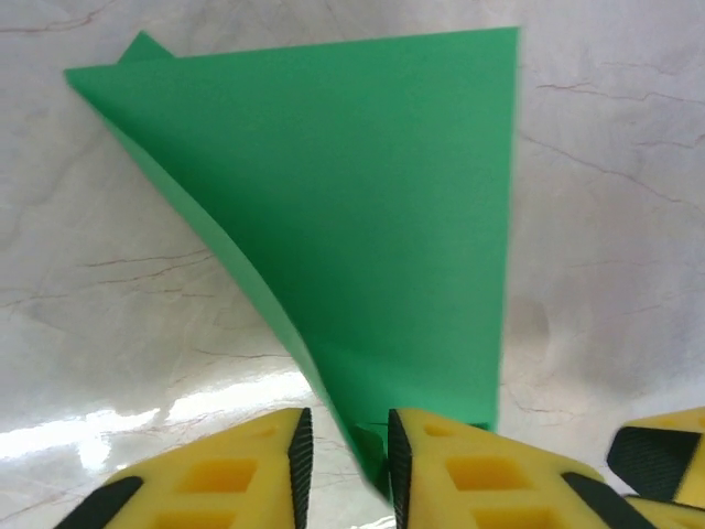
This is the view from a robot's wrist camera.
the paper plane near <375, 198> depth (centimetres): 11.7
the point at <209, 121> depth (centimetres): 9.8
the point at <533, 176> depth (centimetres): 13.9
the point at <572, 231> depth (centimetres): 15.0
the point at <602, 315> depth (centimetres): 16.5
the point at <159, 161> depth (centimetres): 9.7
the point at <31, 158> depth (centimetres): 8.9
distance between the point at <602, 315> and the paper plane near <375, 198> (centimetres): 10.9
